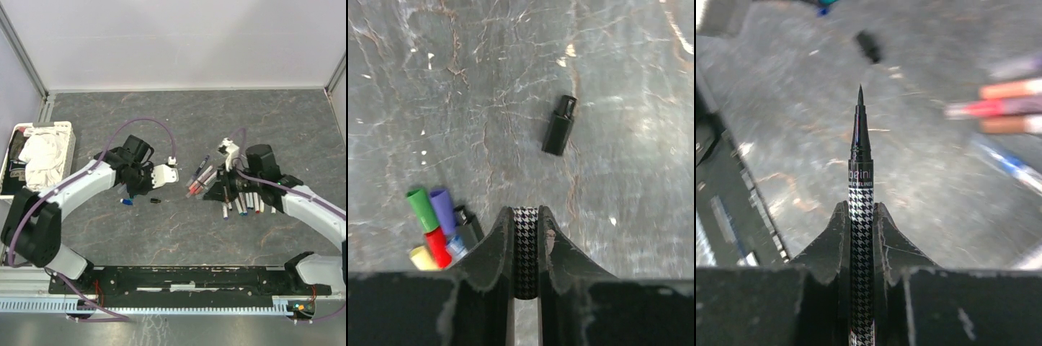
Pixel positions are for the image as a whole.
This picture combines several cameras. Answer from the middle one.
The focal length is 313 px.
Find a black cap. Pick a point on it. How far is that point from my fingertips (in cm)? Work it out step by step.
Where the fingertips would meet: pixel (527, 213), depth ≈ 14.9 cm
Black cap: pixel (560, 125), depth ≈ 17.3 cm
Forward = object depth - fingertip depth = 17.3 - 14.9 = 2.4 cm
Right of the fingertips ≈ 1.8 cm
Down from the fingertips ≈ -4.5 cm
Distance = √(forward² + right² + down²) = √(2.4² + 1.8² + (-4.5)²) = 5.4 cm
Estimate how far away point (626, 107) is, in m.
0.175
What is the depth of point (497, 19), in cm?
16.3
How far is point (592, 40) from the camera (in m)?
0.163
